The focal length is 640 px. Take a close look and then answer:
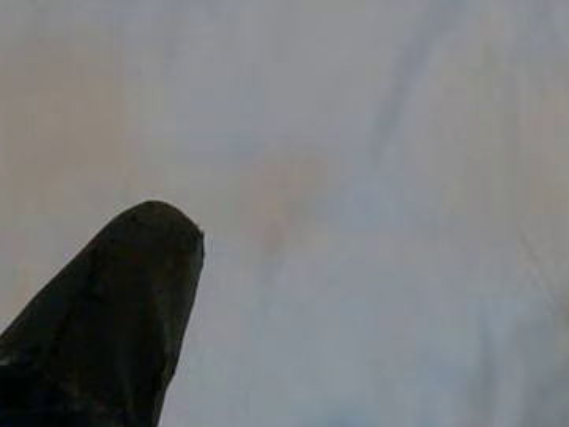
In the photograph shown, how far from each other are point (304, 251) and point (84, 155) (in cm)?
10.0

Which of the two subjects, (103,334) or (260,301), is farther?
(260,301)

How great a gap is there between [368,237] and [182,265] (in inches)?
6.10

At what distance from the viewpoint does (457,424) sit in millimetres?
214

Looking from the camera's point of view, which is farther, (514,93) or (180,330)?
(514,93)

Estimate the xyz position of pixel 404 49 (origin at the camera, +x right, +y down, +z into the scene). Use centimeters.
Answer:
(5.2, -7.2, 27.2)

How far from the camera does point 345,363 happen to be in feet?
0.74

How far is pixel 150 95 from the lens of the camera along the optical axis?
0.908 ft

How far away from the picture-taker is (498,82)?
26.1cm

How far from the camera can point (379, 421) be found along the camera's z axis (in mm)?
218

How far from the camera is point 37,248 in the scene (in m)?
0.26

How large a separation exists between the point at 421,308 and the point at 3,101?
0.20 m

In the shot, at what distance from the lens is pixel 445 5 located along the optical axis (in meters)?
0.28

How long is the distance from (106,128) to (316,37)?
97 millimetres

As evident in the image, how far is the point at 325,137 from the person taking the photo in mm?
260

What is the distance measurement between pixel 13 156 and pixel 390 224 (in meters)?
0.15

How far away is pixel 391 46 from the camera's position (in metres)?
0.27

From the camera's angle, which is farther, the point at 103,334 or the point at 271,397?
the point at 271,397

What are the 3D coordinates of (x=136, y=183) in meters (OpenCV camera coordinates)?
(-0.058, -0.012, 0.262)

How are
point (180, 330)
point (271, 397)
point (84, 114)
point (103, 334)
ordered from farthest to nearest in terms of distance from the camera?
point (84, 114) > point (271, 397) > point (180, 330) > point (103, 334)

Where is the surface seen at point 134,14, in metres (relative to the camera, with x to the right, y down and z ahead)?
(-0.067, -0.090, 0.294)

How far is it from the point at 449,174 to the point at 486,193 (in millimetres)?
16

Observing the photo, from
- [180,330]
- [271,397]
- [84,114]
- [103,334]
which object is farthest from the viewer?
[84,114]
